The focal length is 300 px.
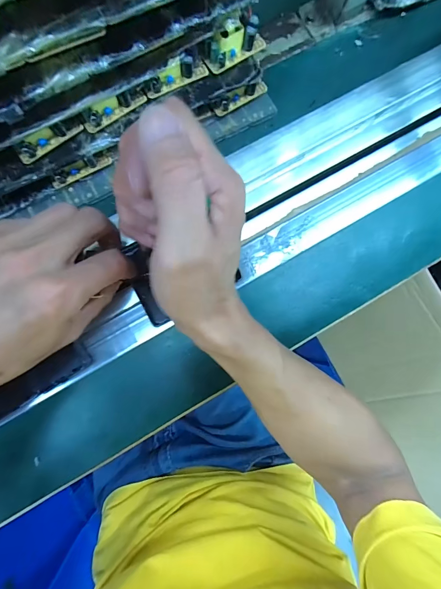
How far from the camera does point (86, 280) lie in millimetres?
176

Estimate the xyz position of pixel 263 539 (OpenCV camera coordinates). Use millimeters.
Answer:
(46, 261, 319)

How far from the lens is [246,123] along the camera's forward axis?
0.333 m

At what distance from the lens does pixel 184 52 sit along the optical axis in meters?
0.271

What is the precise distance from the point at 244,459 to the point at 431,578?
0.248 m

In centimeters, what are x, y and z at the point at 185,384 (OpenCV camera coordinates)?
(-3.8, 9.7, 32.6)

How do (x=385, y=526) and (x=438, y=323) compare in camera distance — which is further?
(x=438, y=323)

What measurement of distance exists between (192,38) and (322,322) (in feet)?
0.986

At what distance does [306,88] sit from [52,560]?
775 millimetres

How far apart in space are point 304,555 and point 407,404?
0.269 m

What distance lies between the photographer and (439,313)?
376 mm

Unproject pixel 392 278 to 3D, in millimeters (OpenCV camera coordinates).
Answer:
(197, -19, 343)

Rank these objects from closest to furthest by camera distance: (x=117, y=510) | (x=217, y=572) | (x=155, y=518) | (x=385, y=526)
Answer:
(x=385, y=526)
(x=217, y=572)
(x=155, y=518)
(x=117, y=510)

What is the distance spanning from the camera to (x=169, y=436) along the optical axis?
43.1cm

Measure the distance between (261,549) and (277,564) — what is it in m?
0.020

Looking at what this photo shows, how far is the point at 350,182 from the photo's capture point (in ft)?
0.941

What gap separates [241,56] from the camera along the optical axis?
0.298m

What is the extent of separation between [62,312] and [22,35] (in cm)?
19.4

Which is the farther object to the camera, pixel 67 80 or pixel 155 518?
pixel 155 518

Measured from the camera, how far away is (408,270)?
34.5 centimetres

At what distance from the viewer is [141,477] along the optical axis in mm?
403

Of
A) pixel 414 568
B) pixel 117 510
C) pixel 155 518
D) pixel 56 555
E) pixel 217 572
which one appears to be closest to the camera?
pixel 414 568

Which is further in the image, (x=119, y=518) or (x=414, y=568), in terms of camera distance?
(x=119, y=518)
